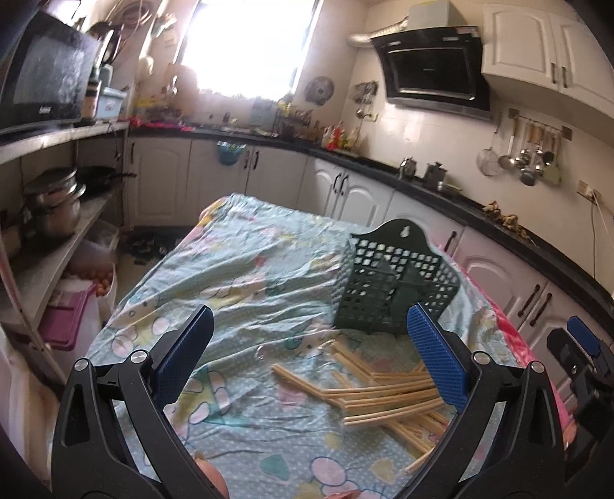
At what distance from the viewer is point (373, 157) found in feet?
5.974

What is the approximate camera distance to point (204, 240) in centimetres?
45.2

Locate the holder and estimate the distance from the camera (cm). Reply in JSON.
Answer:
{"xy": [392, 284], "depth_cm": 29.4}

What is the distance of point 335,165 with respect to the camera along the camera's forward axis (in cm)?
139.7

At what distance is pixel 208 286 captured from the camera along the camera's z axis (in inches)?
13.31

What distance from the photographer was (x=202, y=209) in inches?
57.34

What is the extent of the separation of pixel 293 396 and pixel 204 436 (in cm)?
10.4

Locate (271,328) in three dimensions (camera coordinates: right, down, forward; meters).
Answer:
(-0.045, 0.109, 0.292)

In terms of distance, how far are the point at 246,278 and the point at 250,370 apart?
180 mm

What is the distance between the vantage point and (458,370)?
0.199ft

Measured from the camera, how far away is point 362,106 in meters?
1.883

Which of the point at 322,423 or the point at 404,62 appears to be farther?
the point at 404,62

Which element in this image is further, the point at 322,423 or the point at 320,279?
the point at 320,279

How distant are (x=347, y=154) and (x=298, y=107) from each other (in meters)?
0.935

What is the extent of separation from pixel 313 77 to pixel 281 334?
2276 millimetres

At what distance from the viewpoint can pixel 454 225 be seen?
77.4 centimetres

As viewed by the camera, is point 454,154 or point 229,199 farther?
point 454,154

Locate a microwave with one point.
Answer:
[46, 76]

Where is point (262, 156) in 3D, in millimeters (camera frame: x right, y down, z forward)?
(-291, -585, 1477)
